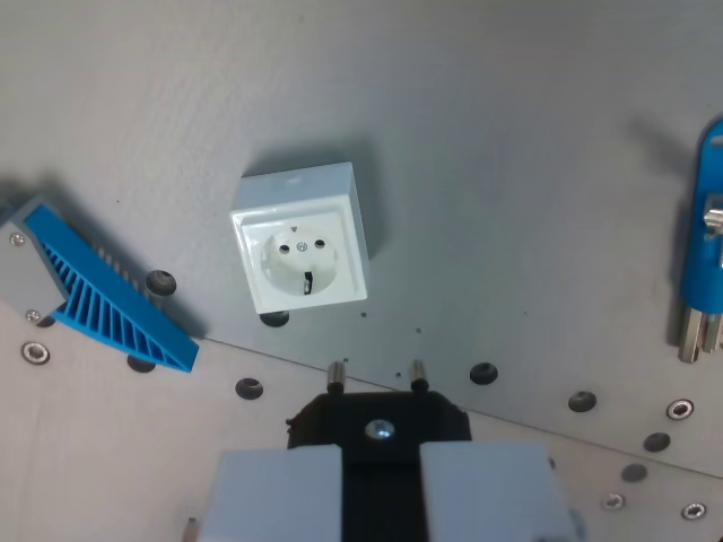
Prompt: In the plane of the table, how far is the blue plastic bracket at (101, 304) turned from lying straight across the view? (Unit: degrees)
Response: roughly 51°

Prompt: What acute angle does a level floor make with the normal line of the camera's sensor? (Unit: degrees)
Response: roughly 61°

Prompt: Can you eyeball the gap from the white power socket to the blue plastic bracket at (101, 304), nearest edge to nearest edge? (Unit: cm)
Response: roughly 7 centimetres

